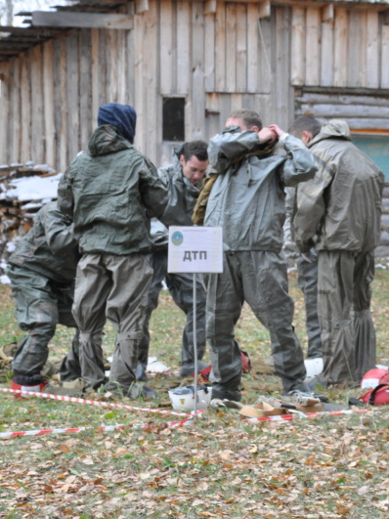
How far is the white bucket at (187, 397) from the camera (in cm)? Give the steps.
Endpoints: (169, 399), (211, 395)
Actual size ≈ 28.0 cm
Apparent size = sqrt((211 - 169)^2 + (399 - 395)^2) = 42 px
Focal length ≈ 1840 px
Depth = focal length * actual size / apparent size = 1840 * 28.0 / 42 = 1226.7 cm
